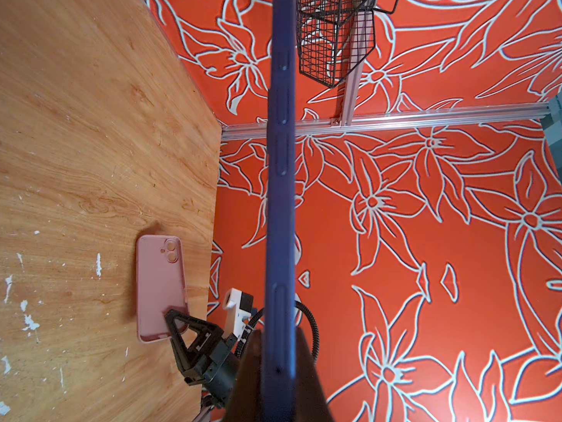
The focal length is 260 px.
point [497, 177] distance from viewpoint = 72.8 cm.
point [164, 200] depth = 49.0 cm.
depth at point [219, 261] = 78.6 cm.
